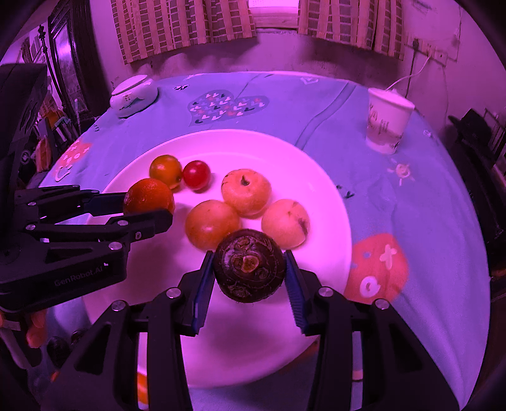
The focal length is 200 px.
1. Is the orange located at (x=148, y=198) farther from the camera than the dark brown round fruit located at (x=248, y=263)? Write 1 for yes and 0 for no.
1
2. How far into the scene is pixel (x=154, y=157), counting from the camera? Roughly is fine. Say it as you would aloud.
Two hundred twelve millimetres.
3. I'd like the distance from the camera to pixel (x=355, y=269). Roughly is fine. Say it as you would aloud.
One hundred forty-three millimetres.
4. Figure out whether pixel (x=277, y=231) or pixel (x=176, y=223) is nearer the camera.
Pixel (x=277, y=231).
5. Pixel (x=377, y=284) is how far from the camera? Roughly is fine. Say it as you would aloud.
One hundred twenty-seven millimetres.
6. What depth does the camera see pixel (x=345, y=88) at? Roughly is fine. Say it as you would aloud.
Three hundred forty-nine millimetres.
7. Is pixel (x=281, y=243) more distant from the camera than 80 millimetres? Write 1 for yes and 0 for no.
1
